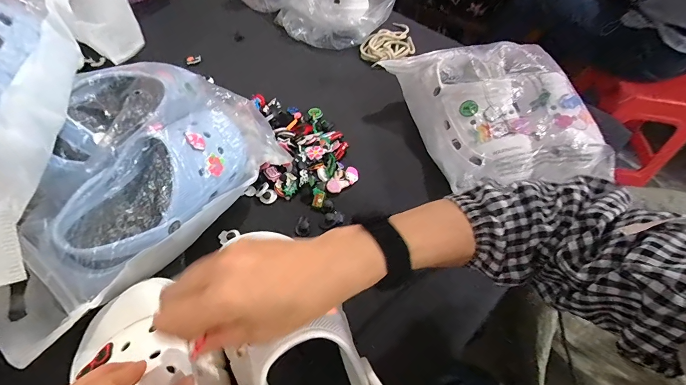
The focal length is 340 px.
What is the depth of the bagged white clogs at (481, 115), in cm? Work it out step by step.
Edges: (378, 62), (613, 178)
True span: about 40.6 cm
Span in the image = sqrt((613 - 378)^2 + (178 - 62)^2) = 262 px
Depth = focal length * true span / span in the image = 340 * 40.6 / 262 = 52.7 cm
